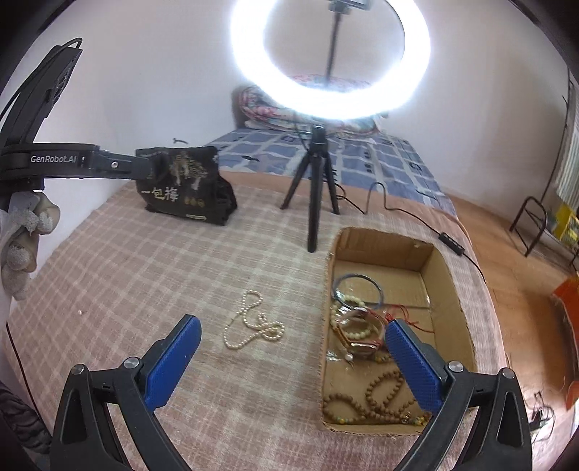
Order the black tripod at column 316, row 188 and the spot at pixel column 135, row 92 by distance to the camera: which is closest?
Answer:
The black tripod at column 316, row 188
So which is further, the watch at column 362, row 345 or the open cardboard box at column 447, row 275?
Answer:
The open cardboard box
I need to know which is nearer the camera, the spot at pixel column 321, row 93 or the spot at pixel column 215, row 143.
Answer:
The spot at pixel column 321, row 93
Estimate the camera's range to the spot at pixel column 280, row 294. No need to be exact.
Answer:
299 mm
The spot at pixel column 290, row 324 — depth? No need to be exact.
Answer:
266 mm
